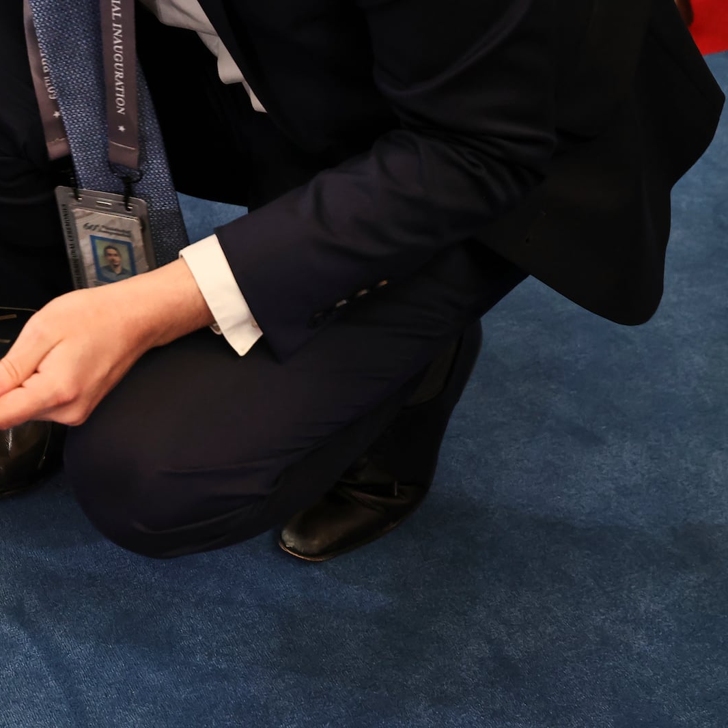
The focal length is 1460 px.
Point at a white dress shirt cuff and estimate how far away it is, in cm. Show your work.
Pixel: (222, 293)
Endpoints: (197, 242), (248, 350)
Apparent size = sqrt((248 - 197)^2 + (350 - 242)^2) = 119 px
Actual size ≈ 8.8 cm
Distance = focal length * actual size / apparent size = 1460 * 8.8 / 119 = 108.0 cm
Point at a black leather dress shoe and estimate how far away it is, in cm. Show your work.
Pixel: (387, 467)
Endpoints: (313, 558), (479, 322)
Apparent size = sqrt((479 - 313)^2 + (558 - 322)^2) = 289 px
Actual size ≈ 26.1 cm
Distance = focal length * actual size / apparent size = 1460 * 26.1 / 289 = 131.9 cm
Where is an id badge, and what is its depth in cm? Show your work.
Pixel: (104, 236)
Endpoints: (67, 187), (134, 274)
Apparent size = sqrt((134 - 67)^2 + (274 - 187)^2) = 110 px
Actual size ≈ 9.2 cm
Distance = focal length * actual size / apparent size = 1460 * 9.2 / 110 = 122.1 cm
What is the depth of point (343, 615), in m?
1.262
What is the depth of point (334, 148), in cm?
113.0
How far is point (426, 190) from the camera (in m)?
1.030
